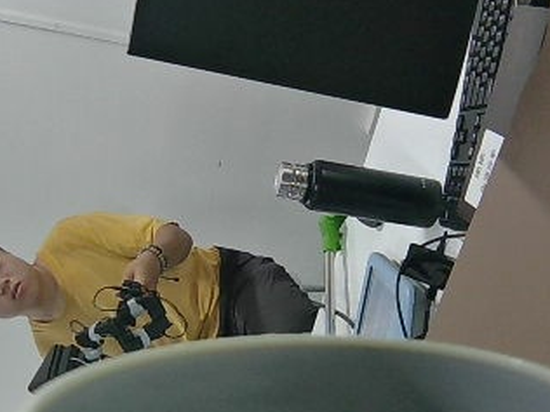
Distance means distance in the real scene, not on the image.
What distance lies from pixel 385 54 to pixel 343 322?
752mm

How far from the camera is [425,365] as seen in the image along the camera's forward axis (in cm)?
14.6

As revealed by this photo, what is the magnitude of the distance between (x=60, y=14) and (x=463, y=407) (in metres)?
2.590

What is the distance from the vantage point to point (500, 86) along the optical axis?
0.852m

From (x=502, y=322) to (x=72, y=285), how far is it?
1.657 metres

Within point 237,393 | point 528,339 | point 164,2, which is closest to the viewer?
point 237,393

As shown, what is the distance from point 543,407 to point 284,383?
0.045m

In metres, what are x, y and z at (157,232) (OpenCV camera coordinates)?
(-0.313, 0.070, 2.123)

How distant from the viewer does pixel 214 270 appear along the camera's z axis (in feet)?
6.959

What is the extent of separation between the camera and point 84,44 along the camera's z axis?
2.594 meters

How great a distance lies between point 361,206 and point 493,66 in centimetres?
25.4

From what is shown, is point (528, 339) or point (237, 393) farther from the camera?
point (528, 339)

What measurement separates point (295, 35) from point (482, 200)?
0.768 feet

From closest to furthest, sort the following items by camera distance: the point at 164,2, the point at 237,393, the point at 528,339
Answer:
1. the point at 237,393
2. the point at 528,339
3. the point at 164,2

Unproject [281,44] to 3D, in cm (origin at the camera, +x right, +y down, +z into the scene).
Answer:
(0.5, -14.8, 74.6)

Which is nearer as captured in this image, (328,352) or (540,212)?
(328,352)

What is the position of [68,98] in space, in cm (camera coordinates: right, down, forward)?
(-68.4, -35.8, 265.0)

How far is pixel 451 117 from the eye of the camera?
1134mm

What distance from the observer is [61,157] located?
2.721 m

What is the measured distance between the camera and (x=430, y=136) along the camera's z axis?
1.206 m

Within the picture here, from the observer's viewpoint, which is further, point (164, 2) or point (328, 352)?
point (164, 2)

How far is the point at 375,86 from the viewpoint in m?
0.773

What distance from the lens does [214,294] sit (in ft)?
6.855
